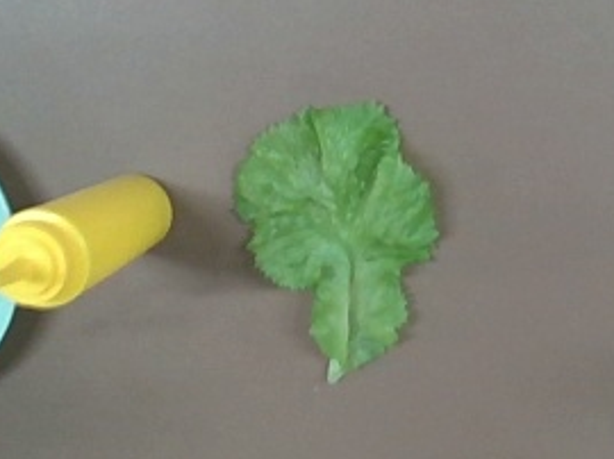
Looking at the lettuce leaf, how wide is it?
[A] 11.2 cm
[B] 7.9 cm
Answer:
A
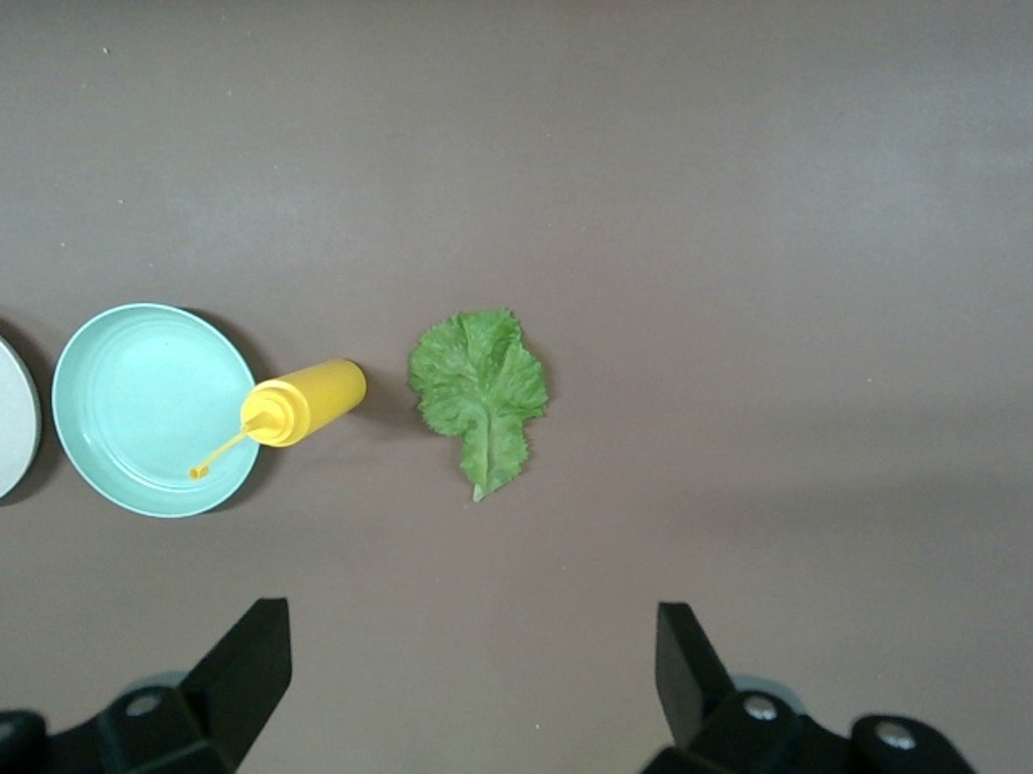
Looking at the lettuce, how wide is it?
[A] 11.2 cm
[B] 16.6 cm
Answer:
A
